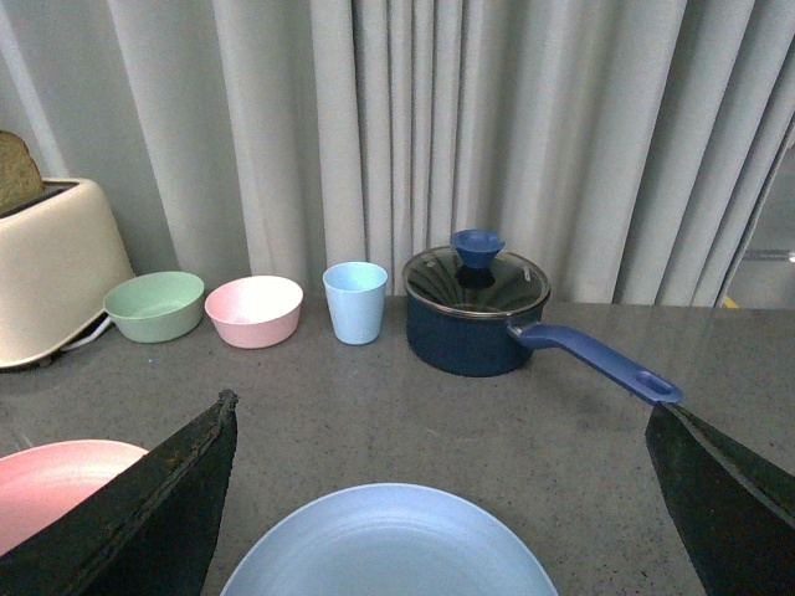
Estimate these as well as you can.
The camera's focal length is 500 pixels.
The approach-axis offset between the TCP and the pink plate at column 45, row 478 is 0.195 m.
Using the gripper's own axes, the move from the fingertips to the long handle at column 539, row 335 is 0.126 m right, 0.194 m down and 0.319 m forward.
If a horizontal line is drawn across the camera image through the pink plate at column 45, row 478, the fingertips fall above it.
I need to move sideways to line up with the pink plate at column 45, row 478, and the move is 0.294 m left.
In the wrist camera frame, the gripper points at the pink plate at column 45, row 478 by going down.
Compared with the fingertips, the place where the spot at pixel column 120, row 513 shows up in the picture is lower.
